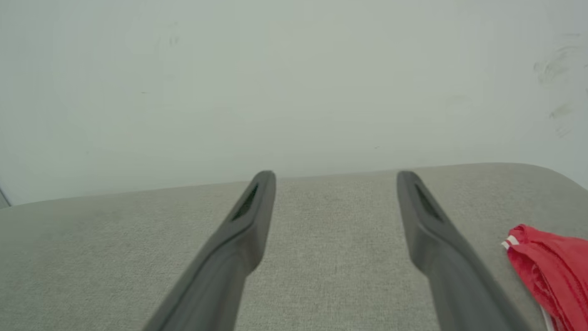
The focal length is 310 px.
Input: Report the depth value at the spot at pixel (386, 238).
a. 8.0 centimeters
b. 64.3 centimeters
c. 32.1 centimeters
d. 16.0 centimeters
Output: c
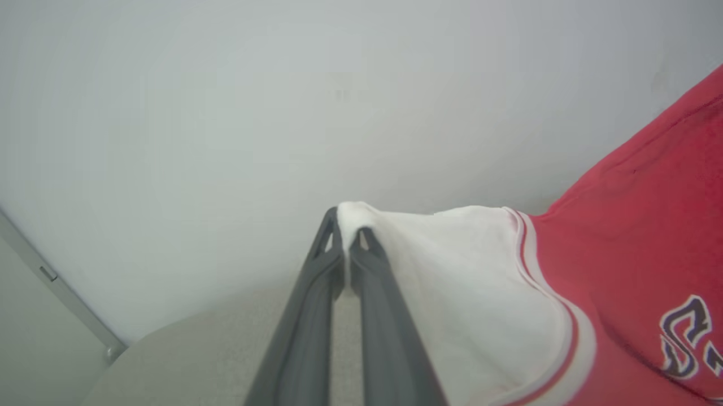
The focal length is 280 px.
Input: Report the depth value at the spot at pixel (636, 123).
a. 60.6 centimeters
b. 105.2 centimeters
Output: a
